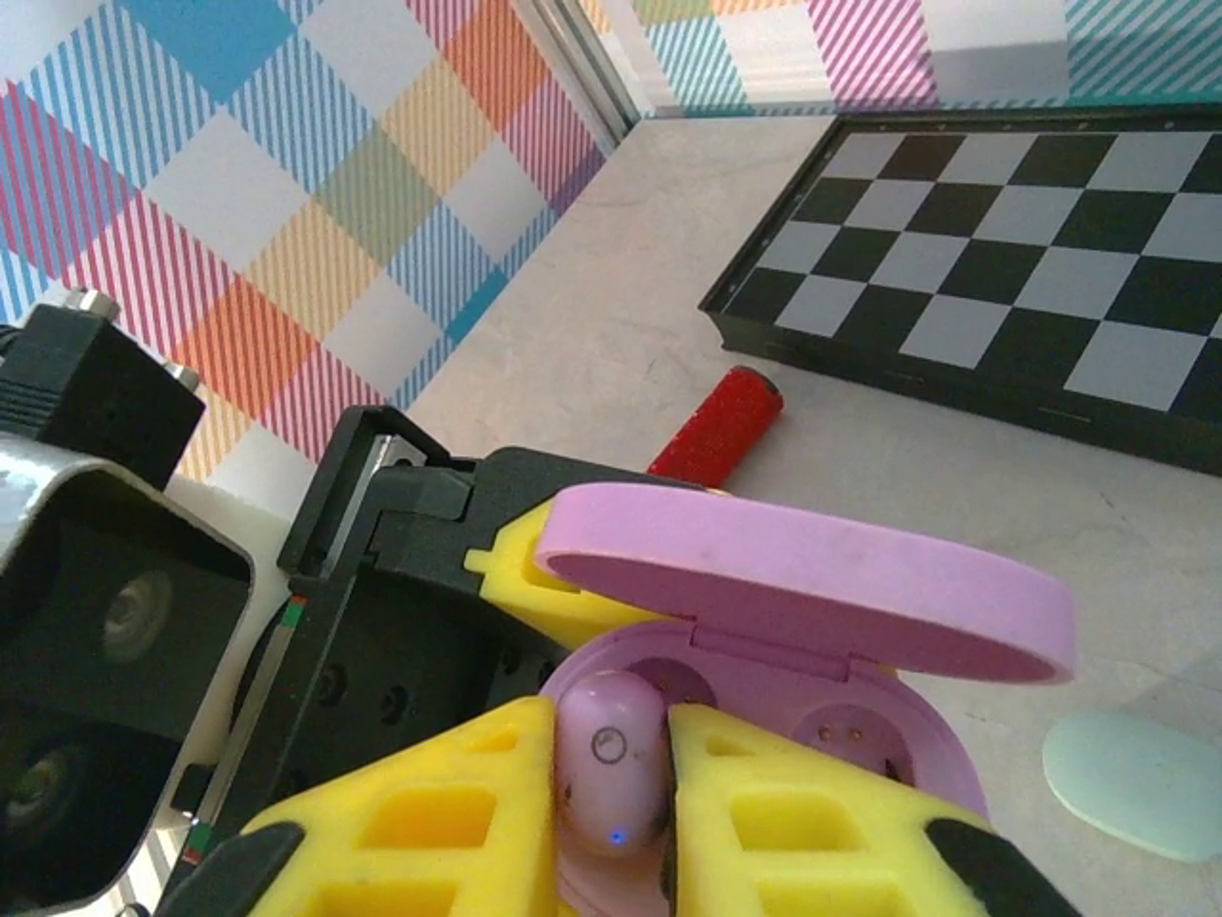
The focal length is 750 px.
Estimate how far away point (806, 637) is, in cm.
9.0
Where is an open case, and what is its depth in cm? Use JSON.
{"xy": [802, 583], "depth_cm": 7.0}
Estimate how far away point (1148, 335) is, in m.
0.322
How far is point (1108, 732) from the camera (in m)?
0.268
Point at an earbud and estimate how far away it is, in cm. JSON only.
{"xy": [611, 767], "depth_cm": 8.1}
